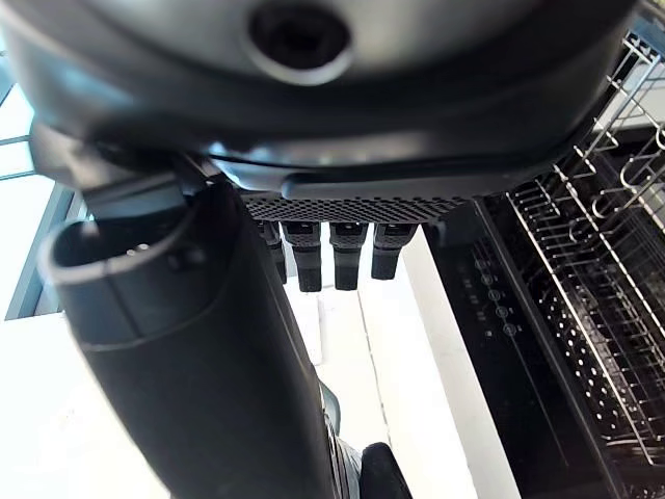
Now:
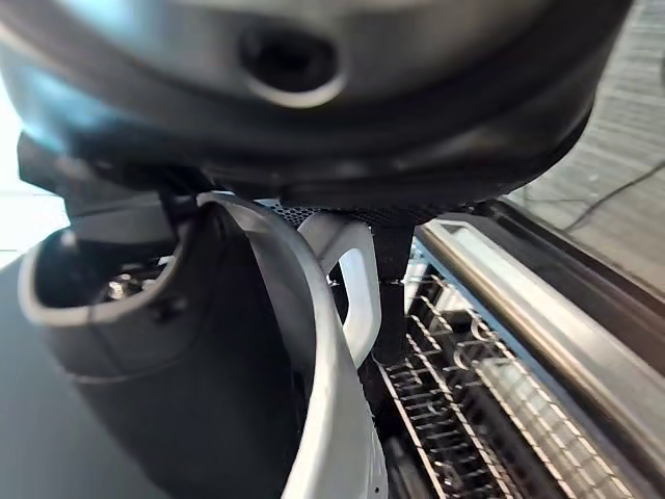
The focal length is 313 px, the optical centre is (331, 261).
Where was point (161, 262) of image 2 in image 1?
moved
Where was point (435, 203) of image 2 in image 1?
on the gripper
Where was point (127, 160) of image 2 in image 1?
on the gripper
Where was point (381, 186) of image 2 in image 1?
on the gripper
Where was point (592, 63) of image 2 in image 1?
on the gripper
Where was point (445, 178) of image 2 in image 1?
on the gripper
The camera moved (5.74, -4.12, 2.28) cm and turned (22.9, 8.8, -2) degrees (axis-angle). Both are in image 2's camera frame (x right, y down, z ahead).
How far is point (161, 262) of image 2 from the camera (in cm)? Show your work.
Same point in image 1: it moved, so can't triangulate
Depth by eye ≈ 5.5 cm
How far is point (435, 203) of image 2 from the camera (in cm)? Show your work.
Same point in image 1: it moves with the camera, so can't triangulate
Depth by eye ≈ 7.0 cm
